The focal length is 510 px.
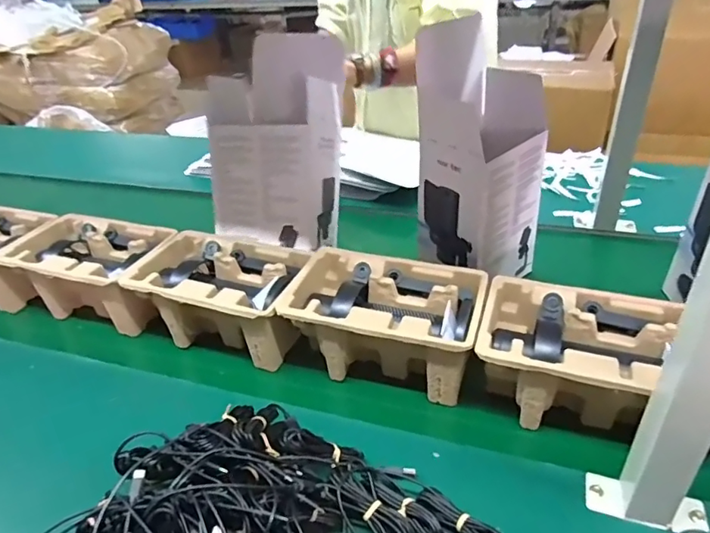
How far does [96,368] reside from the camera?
2.255ft

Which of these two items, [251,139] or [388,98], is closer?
[251,139]

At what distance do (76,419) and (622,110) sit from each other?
897mm

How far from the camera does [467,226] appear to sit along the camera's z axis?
2.219 ft

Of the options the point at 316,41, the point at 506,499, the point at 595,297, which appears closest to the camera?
the point at 506,499

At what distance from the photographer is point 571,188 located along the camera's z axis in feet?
3.388

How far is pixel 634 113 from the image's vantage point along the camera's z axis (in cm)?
78.9

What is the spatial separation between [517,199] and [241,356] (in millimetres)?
432

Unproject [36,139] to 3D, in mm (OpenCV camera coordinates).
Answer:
(-1001, -399, 1598)

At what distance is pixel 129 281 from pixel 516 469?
511 millimetres

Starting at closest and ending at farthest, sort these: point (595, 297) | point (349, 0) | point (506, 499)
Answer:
point (506, 499) → point (595, 297) → point (349, 0)

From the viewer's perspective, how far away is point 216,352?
2.265ft

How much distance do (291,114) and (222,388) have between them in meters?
0.432

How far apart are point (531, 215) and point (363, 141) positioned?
1.899 feet

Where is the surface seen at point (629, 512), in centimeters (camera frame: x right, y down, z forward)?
(25.1, 22.5, 46.4)

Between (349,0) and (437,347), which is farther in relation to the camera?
(349,0)

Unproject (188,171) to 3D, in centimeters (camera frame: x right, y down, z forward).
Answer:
(-39.5, -22.6, 120.8)

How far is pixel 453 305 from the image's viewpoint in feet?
2.012

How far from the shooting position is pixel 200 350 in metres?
0.696

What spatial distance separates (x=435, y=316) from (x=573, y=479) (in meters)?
0.223

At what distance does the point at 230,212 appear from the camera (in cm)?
73.7

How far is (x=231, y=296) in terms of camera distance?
61.7cm
